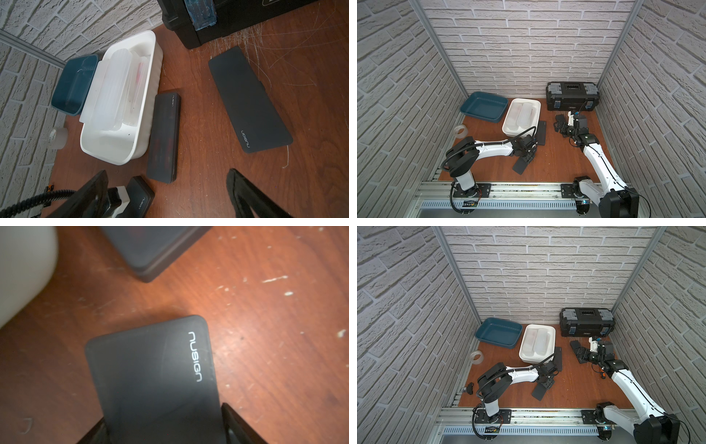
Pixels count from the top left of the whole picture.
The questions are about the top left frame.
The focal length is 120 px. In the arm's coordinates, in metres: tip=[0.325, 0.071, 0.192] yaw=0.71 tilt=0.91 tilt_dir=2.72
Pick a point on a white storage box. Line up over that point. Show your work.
White storage box: at (105, 154)
Spot straight below the gripper: (212, 162)
Error right in the image: about -0.269 m
Error up in the image: about 0.009 m
Image right, in the arm's axes = (cos(yaw), sin(yaw)) = (cos(0.71), sin(0.71)) = (0.758, 0.652)
Image up, in the arm's axes = (-sin(yaw), cos(yaw)) = (-0.652, 0.758)
Move = error right * image right + error up * image up = -0.269 * (0.758, 0.652) + 0.009 * (-0.652, 0.758) = (-0.210, -0.169) m
New position = tip + move = (0.325, 0.071) + (-0.210, -0.169) = (0.115, -0.098) m
Distance to move = sqrt((-0.210)^2 + (-0.169)^2) = 0.270 m
Lined up already (within 0.02 m)? 0.270 >= 0.02, so no
